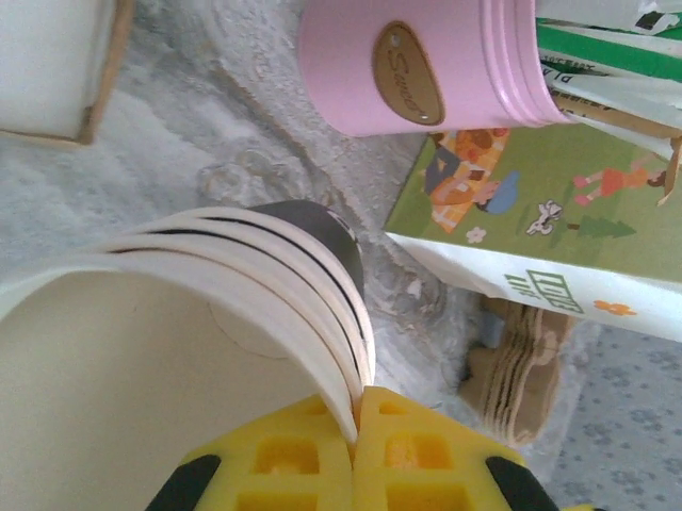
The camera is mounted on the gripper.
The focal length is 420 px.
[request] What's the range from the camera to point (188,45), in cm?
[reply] Approximately 22.6 cm.
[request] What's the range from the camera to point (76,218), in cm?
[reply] Approximately 20.4 cm.
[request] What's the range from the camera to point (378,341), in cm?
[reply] Approximately 36.9 cm.
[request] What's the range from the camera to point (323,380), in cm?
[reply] Approximately 7.0 cm.
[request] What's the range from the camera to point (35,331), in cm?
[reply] Approximately 9.0 cm.
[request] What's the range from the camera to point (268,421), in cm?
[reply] Approximately 7.4 cm.
